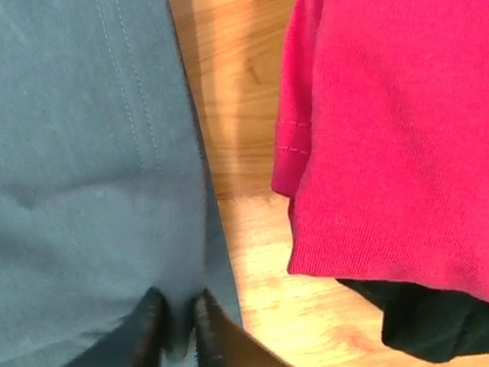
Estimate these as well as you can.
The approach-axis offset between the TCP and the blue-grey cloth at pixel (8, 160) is 4 cm.
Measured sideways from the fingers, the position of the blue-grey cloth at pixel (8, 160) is 6 cm left.
